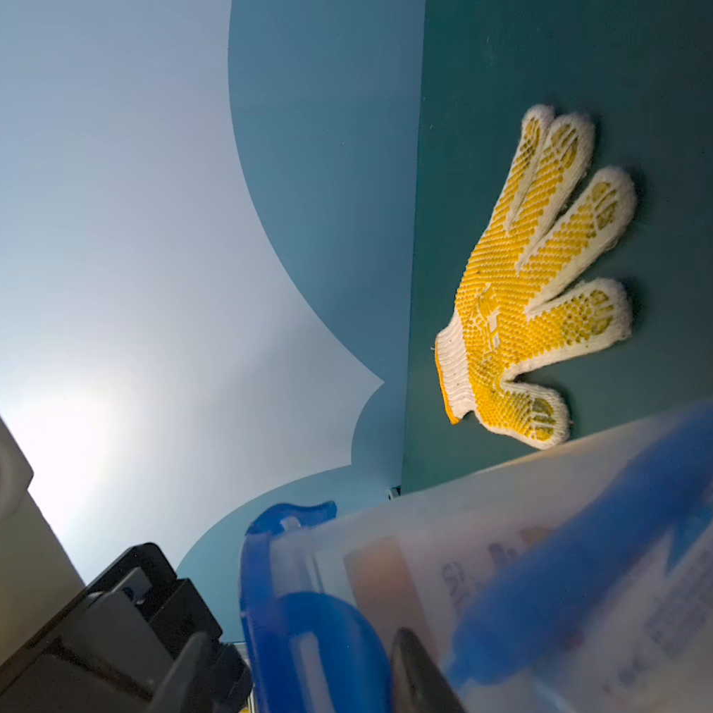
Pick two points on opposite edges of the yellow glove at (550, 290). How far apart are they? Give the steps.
True span ≈ 15.5 cm
Edges: (495, 433), (596, 174)
Span in the image = √((596 - 495)² + (433 - 174)²) = 278 px
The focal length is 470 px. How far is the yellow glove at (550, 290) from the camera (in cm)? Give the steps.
Distance from the camera = focal length · true span / span in the image = 470 · 15.5 / 278 = 26.2 cm
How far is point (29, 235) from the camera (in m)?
0.551
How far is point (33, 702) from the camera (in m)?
0.119
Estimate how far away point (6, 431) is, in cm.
12.8
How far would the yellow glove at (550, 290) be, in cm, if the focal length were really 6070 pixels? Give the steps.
Distance from the camera = focal length · true span / span in the image = 6070 · 15.5 / 278 = 338.4 cm
